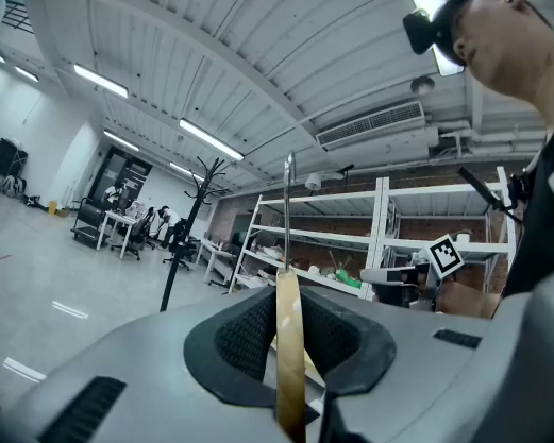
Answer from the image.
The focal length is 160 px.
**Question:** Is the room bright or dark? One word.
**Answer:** Bright

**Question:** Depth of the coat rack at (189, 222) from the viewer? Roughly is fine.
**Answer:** 1.2 metres

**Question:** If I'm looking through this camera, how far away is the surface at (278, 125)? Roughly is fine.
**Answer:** 2.2 metres

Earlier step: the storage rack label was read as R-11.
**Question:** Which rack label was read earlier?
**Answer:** R-11

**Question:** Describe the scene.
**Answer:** A gripper with dark, textured fingers holds a slim tool with a worn yellowish handle and a metal shaft in a large, bright room. White shelving stands against a brick wall, with a dark tree-shaped stand, desks and chairs to the left. A person wearing a device on their head is partly visible at the upper right.

